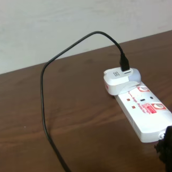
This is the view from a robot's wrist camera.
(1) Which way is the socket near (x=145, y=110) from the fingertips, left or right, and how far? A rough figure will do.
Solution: 121 mm to the right
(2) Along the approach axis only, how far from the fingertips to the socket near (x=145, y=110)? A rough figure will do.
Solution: roughly 170 mm
